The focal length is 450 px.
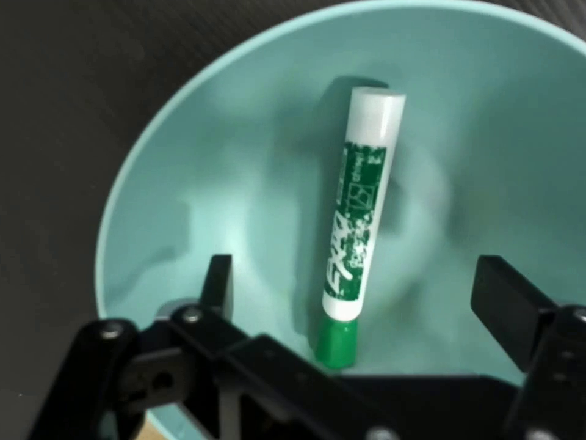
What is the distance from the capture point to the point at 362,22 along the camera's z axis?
0.115 m

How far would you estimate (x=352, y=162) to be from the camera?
156 mm

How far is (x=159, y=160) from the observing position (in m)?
0.121

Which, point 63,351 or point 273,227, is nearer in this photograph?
point 273,227

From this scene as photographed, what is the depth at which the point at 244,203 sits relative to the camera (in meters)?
0.179

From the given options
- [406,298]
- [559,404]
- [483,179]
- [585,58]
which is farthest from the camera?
[406,298]

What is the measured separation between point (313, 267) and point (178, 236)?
0.066 meters

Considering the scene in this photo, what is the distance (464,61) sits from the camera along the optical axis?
5.34 inches

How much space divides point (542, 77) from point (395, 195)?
0.071m

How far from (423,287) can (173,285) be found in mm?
110

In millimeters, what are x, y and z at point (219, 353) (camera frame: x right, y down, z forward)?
(-16, 28, 94)

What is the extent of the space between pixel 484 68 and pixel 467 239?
77 mm

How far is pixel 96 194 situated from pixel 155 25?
7.3 cm

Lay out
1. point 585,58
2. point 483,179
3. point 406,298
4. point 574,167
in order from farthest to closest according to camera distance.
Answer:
point 406,298
point 483,179
point 574,167
point 585,58

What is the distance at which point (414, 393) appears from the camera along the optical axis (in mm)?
91

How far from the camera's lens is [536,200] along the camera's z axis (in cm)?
16.5

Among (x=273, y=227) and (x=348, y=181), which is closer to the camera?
(x=348, y=181)

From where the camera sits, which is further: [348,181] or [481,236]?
[481,236]

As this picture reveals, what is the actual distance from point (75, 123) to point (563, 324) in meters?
0.179

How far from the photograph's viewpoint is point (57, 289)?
204mm

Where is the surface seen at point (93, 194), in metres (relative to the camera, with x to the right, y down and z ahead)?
(-0.085, -0.011, 0.187)

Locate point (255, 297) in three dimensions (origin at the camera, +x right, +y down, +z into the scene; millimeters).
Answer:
(-16, 33, 190)

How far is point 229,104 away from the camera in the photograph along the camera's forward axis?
0.430 feet
